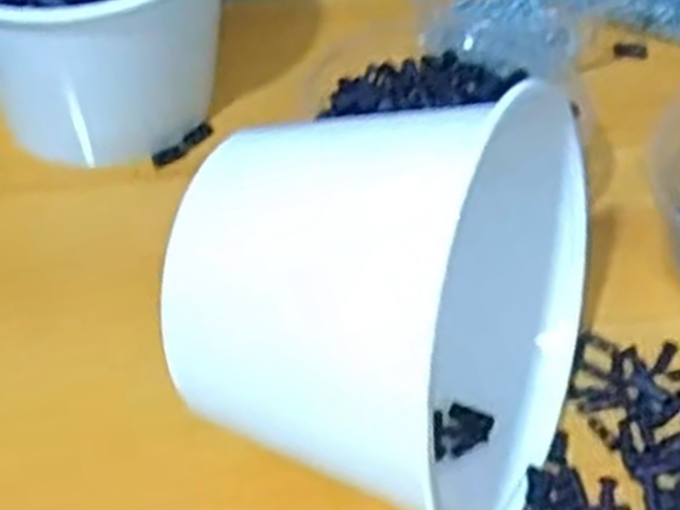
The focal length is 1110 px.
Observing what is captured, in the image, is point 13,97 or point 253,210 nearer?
point 253,210

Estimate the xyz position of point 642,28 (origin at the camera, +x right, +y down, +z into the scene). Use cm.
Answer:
(17.4, -13.2, 66.4)

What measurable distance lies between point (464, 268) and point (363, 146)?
0.08m

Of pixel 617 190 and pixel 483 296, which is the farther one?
pixel 617 190

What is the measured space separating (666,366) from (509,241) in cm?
9.9

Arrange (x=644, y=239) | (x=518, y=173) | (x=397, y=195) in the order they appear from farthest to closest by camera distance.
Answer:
(x=644, y=239) > (x=518, y=173) > (x=397, y=195)

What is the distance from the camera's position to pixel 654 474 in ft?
1.51

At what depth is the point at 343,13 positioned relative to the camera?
0.70 m

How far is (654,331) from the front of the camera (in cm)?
51.3

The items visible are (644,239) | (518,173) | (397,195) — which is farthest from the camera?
(644,239)

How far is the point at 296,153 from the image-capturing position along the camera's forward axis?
414mm

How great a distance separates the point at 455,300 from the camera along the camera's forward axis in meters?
0.47

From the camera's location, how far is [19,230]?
1.873 feet

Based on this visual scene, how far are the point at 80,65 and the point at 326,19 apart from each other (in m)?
0.18

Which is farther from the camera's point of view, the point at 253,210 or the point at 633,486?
the point at 633,486

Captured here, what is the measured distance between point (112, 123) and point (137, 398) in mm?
177

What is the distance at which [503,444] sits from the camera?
0.46 m

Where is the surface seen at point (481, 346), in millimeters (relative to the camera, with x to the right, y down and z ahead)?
(58, 38, 472)

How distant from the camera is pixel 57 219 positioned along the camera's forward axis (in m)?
0.58

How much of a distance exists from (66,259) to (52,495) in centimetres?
14.1

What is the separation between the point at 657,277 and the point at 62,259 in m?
0.29

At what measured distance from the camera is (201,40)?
1.966 ft

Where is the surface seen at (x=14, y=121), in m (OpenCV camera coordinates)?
(-0.181, -0.074, 0.602)
